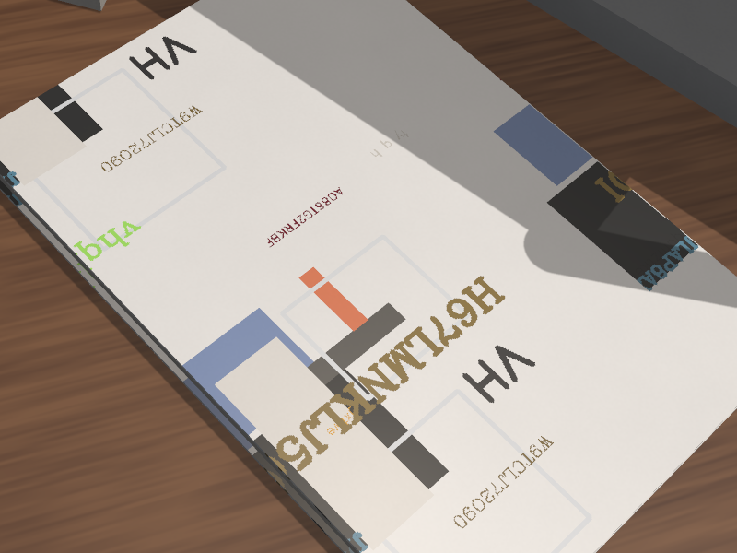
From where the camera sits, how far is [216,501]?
0.884 feet

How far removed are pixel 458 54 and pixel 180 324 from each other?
111 mm

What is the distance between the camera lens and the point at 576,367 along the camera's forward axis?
11.25 inches

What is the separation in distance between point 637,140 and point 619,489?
10.7 cm

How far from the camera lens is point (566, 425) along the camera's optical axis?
0.278m

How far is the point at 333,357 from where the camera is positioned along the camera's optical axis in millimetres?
280

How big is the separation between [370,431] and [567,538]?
4.8 cm

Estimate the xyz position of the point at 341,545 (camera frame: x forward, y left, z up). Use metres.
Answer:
(0.266, 0.006, -0.058)

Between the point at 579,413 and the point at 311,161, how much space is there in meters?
0.091

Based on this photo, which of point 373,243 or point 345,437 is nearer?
point 345,437

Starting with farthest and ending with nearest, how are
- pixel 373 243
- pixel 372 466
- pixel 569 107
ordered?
pixel 569 107 > pixel 373 243 > pixel 372 466

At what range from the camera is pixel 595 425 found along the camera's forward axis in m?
0.279

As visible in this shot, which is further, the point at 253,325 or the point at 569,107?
the point at 569,107

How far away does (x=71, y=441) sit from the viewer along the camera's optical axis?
0.896 ft

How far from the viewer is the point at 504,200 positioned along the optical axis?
308 millimetres

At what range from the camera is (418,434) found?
273 millimetres

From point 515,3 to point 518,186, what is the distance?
73 millimetres

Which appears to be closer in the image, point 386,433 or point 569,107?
point 386,433

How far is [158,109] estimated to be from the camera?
0.312 m

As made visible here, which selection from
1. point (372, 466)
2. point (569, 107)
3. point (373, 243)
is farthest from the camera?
point (569, 107)

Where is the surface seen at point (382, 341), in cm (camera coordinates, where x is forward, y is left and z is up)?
(28.4, -0.3, -1.5)

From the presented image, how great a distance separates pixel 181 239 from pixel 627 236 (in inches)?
4.35

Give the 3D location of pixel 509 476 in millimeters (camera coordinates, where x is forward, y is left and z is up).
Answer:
(270, -31, -44)
